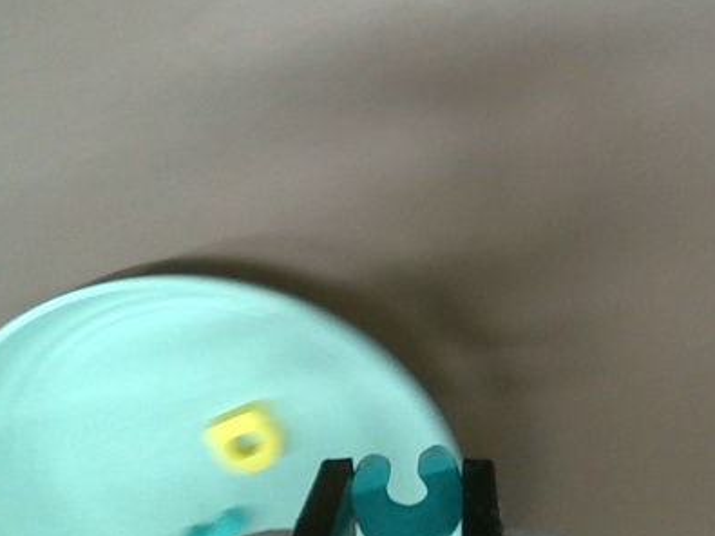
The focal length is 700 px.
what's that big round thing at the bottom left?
a plate or shallow dish

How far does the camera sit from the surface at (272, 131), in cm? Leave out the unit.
24.4

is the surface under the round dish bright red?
no, it's a plain greyish brown.

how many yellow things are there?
just one

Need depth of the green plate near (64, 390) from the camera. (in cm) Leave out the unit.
27.9

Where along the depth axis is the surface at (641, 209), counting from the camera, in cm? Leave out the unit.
23.7

